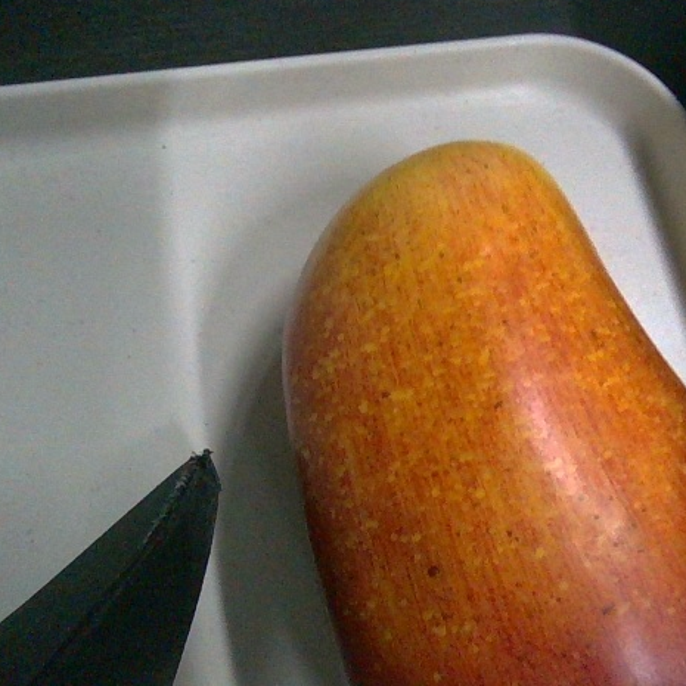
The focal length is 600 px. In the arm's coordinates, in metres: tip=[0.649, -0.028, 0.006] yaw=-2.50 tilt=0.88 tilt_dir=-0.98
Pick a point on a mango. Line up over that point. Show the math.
Mango: at (509, 450)
Spot straight below the gripper: (460, 476)
Offset right in the picture ≈ 0.000 m
Offset up in the picture ≈ -0.001 m
Picture right, in the arm's axes = (cos(yaw), sin(yaw)) = (cos(-2.50), sin(-2.50)) = (-0.801, -0.598)
Picture up, in the arm's axes = (-sin(yaw), cos(yaw)) = (0.598, -0.801)
Move = offset right × picture right + offset up × picture up = 0.000 × (-0.801, -0.598) + (-0.001) × (0.598, -0.801) = (-0.001, 0.001) m
Goal = tip + move = (0.649, -0.028) + (-0.001, 0.001) = (0.648, -0.027) m
Distance to move = √((-0.001)² + 0.001²) = 0.001 m
Lined up before the move (within 0.02 m)? 0.001 < 0.02, so yes
